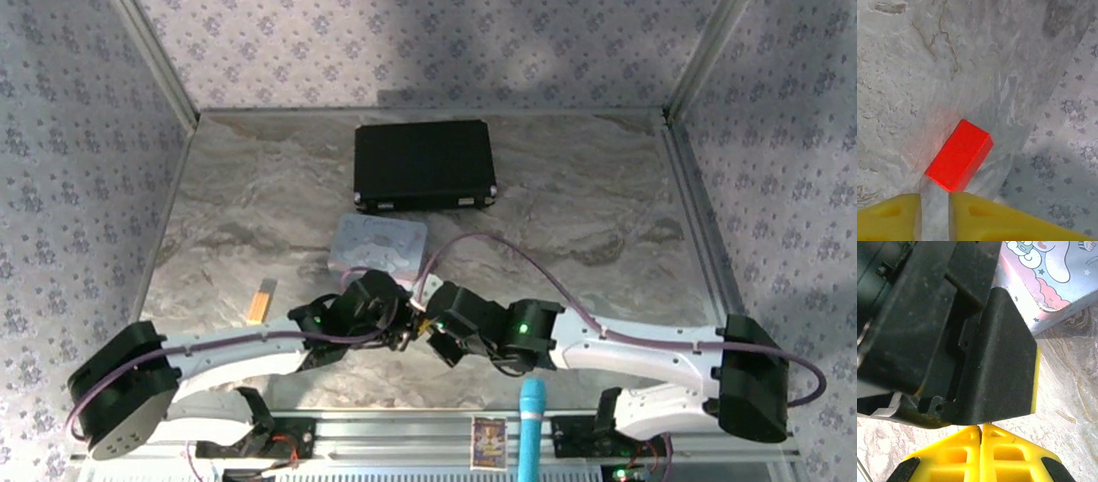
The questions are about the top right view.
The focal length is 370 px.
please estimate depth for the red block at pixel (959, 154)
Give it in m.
About 0.322 m.
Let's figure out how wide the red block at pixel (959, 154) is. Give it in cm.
About 3.7 cm.
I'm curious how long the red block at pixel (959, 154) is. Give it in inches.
About 2.4 in.
